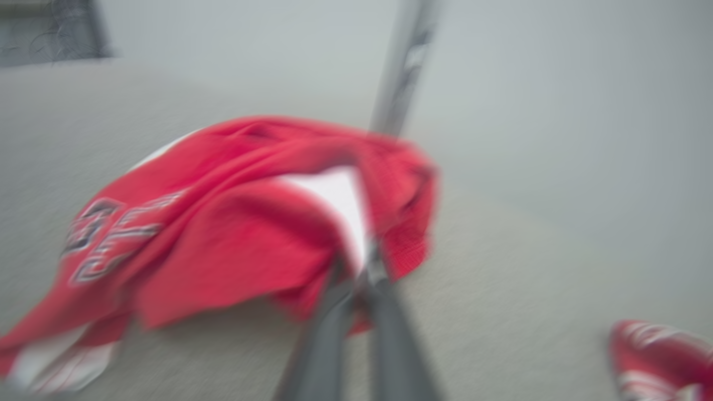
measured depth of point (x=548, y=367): 17.5 centimetres
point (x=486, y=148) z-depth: 58.1 centimetres
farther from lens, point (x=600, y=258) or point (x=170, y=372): point (x=600, y=258)
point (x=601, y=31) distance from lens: 41.3 centimetres
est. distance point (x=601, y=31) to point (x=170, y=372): 65.8 centimetres
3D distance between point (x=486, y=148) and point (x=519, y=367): 49.6 centimetres
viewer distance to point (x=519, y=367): 17.0 centimetres
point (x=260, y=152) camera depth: 11.7 centimetres
